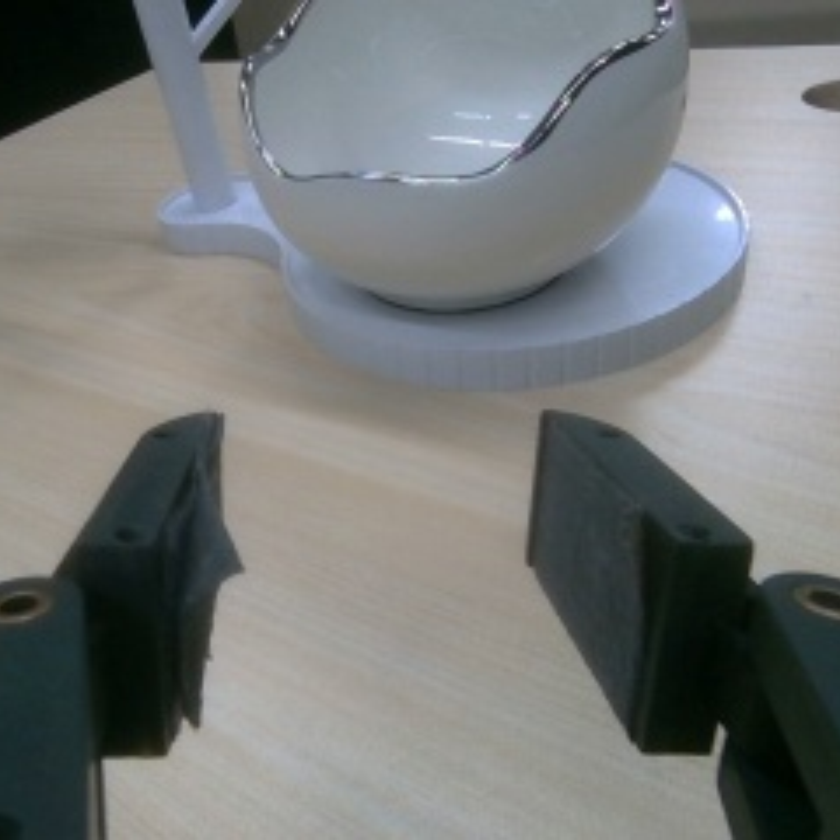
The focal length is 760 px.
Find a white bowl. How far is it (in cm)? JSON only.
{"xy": [463, 124], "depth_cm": 27.8}
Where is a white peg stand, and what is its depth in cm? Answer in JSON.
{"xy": [649, 292], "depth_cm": 23.6}
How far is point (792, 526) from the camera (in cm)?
17.5
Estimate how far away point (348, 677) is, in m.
0.166
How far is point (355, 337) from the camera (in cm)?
25.2
